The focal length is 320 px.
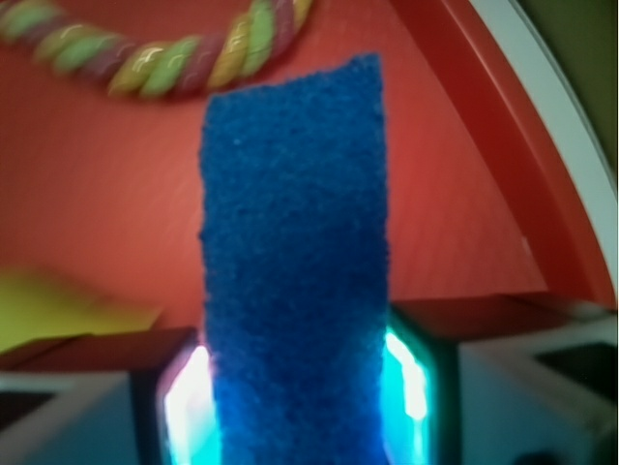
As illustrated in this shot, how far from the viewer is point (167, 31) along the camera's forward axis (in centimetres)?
11.5

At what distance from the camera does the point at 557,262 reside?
111 millimetres

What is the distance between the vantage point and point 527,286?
11.9cm

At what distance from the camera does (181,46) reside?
102mm

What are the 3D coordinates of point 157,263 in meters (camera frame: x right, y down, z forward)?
(-0.050, 0.010, 0.117)

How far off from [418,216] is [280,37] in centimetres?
8.0

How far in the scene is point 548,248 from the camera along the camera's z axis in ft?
0.367

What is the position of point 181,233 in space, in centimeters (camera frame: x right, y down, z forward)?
(-4.1, -0.1, 11.7)

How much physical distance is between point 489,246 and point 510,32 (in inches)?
3.61

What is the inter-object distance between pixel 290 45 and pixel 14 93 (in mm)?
109

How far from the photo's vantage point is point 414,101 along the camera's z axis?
11.8cm

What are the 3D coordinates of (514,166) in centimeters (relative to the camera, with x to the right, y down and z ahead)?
(7.9, -2.5, 11.0)

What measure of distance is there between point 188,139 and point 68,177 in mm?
48

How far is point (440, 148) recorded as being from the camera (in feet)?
0.389

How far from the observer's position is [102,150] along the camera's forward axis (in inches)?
4.52

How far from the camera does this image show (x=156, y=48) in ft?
0.340

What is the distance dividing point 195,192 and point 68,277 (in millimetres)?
58

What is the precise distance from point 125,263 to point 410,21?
140 mm
